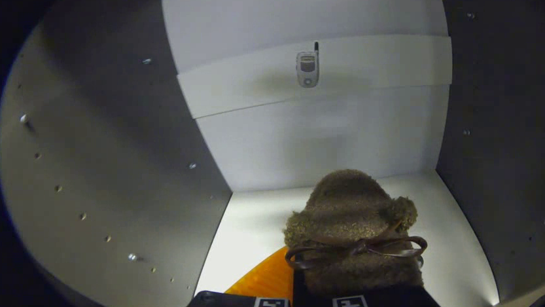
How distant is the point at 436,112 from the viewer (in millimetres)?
216

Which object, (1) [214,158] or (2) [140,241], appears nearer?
(2) [140,241]

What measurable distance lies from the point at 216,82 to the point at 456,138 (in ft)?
1.04

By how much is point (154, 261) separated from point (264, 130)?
224 millimetres

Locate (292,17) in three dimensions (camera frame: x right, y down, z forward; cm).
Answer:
(1.4, -16.8, 18.7)

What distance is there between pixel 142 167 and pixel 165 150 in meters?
0.04

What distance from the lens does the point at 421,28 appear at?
0.520 ft

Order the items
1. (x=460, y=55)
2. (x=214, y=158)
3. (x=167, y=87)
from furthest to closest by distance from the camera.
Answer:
(x=214, y=158) → (x=167, y=87) → (x=460, y=55)

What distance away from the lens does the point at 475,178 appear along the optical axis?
0.16m

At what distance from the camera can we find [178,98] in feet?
0.84

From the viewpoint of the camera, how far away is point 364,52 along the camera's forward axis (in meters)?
0.20

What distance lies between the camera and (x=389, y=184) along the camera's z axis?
0.28m

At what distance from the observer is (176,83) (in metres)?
0.25

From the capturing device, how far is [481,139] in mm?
146

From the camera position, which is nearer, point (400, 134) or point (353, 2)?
point (353, 2)

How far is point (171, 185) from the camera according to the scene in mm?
227

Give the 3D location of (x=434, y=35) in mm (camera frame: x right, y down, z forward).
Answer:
(178, -161, 158)

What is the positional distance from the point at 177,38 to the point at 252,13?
10.4 centimetres

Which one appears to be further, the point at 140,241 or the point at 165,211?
the point at 165,211

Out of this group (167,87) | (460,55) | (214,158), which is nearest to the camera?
(460,55)

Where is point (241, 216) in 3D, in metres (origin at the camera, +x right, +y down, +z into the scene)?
(-0.048, 0.106, 0.303)

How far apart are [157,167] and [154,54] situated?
0.15m

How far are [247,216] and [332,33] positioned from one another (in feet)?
0.96
